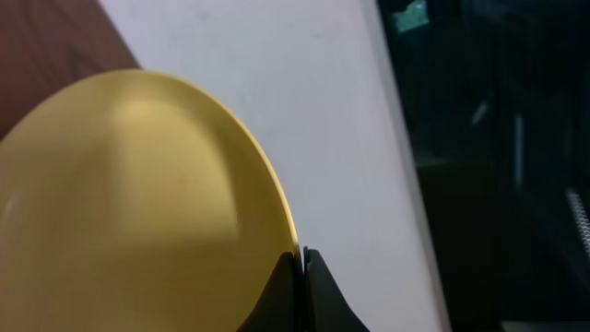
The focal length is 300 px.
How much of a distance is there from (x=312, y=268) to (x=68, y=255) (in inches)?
4.44

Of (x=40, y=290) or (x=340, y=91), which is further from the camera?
(x=340, y=91)

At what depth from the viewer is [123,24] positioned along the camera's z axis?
1.512ft

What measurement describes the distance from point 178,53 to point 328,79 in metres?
0.239

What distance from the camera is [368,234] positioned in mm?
614

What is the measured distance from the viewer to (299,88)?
0.467 m

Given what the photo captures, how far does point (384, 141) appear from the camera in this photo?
502 millimetres

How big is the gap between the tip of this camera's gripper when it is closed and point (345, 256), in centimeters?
60.0

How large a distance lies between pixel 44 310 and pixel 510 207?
4.401 ft

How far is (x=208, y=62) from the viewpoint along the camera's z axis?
18.29 inches

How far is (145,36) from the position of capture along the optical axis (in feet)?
1.522

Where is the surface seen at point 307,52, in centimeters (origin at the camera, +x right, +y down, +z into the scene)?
(2.2, -16.5, 43.7)

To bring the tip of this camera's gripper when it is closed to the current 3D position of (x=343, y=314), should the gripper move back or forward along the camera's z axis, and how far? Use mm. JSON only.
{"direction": "back", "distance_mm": 37}

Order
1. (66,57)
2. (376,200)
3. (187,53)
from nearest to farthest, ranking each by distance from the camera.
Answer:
(66,57) → (187,53) → (376,200)

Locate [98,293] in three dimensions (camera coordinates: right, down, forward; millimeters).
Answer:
(-83, 55, 127)

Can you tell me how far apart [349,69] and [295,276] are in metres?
0.412

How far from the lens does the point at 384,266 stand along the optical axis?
2.161 feet

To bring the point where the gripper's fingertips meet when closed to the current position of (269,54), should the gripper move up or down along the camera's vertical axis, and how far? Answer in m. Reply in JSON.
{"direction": "up", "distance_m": 0.198}

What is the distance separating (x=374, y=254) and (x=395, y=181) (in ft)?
0.626

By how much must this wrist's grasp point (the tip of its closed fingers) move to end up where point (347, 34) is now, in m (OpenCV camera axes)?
(0.077, -0.217, 0.322)

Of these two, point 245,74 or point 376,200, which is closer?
point 245,74

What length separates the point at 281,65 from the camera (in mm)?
451

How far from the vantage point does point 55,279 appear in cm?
12.8

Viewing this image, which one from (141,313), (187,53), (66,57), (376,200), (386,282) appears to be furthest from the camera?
(386,282)

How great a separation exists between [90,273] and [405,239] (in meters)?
0.588

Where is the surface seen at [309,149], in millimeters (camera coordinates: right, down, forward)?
(30, -26, 524)

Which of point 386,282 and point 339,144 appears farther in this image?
point 386,282
